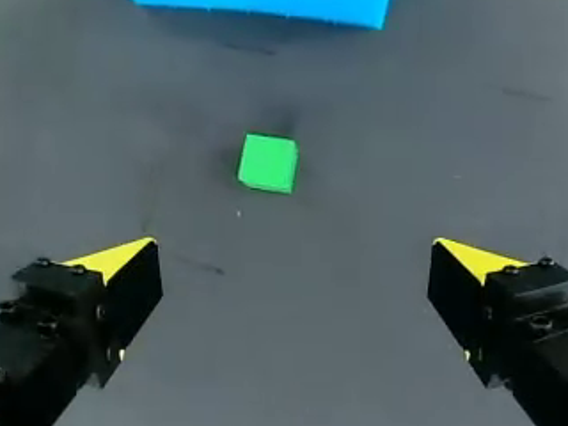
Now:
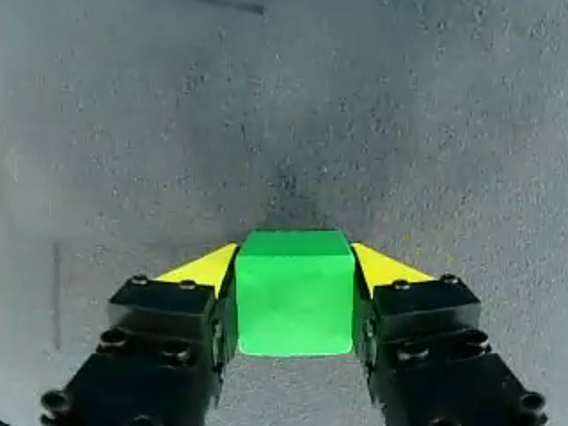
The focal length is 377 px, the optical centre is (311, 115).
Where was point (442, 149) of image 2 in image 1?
[355, 111]
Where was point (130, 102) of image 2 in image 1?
[217, 92]
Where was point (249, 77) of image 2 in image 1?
[270, 81]
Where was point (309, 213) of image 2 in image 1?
[294, 137]
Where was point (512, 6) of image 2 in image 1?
[394, 47]
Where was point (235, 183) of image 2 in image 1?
[262, 125]
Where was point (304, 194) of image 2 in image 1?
[292, 128]
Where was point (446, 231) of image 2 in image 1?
[358, 147]
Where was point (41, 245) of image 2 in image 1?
[157, 161]
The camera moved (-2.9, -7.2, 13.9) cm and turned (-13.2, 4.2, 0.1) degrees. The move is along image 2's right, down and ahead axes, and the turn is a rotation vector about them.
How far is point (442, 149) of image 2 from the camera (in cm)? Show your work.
In image 1: (355, 111)
Lens distortion: too large to triangulate
Depth ≈ 11.1 cm
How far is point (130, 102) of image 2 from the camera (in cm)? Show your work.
In image 1: (217, 92)
Lens distortion: too large to triangulate
Depth ≈ 11.2 cm
